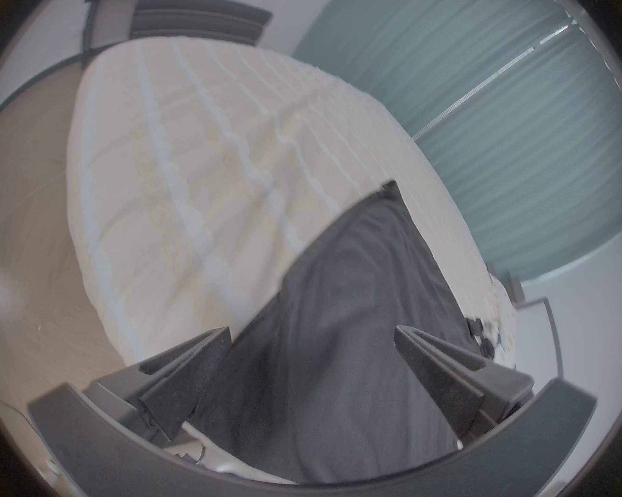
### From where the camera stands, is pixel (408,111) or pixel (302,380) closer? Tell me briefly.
Pixel (302,380) is in front.

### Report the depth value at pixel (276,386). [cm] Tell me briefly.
Roughly 10.5 centimeters.

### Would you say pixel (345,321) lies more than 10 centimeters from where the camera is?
Yes

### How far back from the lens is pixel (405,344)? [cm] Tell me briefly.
It's about 7.6 centimeters away.

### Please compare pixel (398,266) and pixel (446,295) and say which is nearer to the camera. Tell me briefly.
Pixel (398,266) is closer.

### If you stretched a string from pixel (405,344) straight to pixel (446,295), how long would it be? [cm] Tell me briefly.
Straight line: 33.1 centimeters.

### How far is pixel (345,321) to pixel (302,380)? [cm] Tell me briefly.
Just about 6.5 centimeters.

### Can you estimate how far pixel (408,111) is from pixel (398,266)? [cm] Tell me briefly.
Estimated: 156.0 centimeters.

